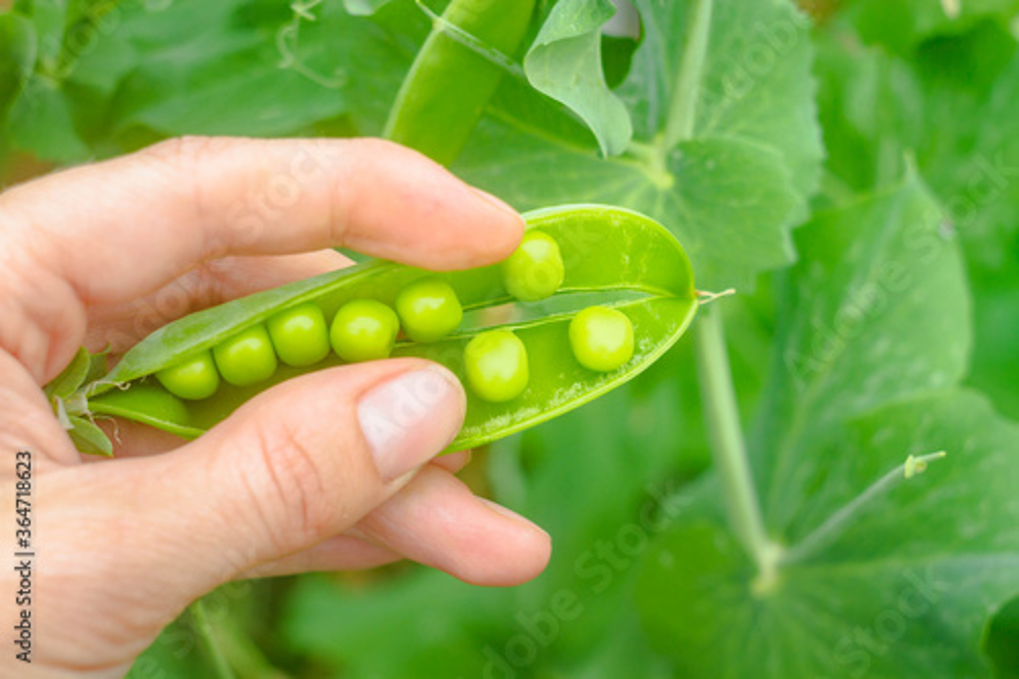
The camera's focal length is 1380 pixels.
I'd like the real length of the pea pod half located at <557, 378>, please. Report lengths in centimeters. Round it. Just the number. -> 8
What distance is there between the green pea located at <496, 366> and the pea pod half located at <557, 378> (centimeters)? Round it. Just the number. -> 1
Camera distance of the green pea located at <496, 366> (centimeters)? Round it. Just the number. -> 18
